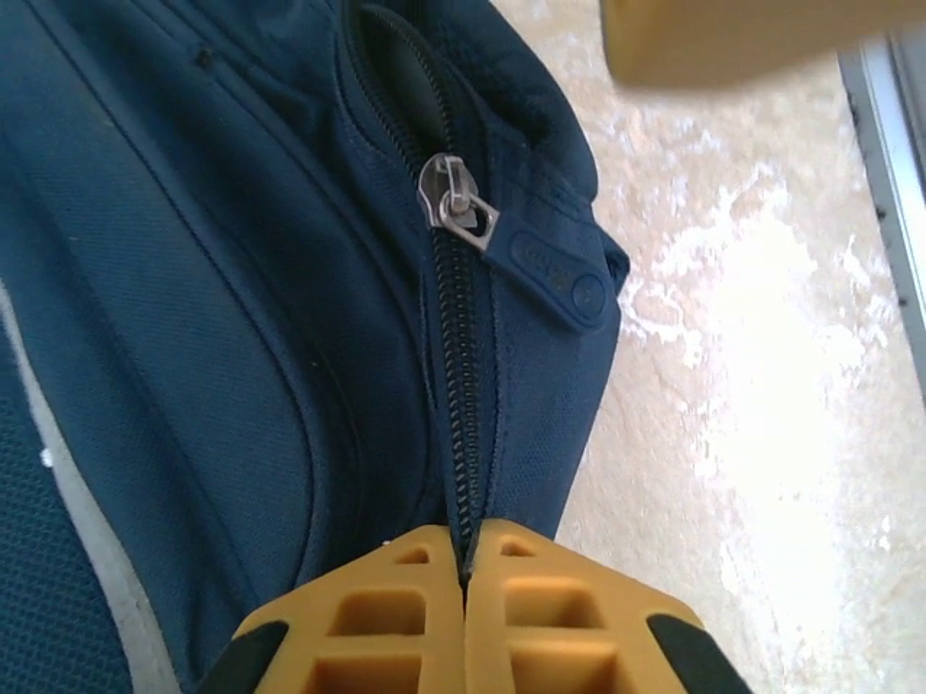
Prompt: How far is the metal slider at (x=460, y=195) located from the zip at (x=463, y=392)?
Response: 3.0 centimetres

Prompt: Measure longest side of the metal slider.
Response: 1.7 centimetres

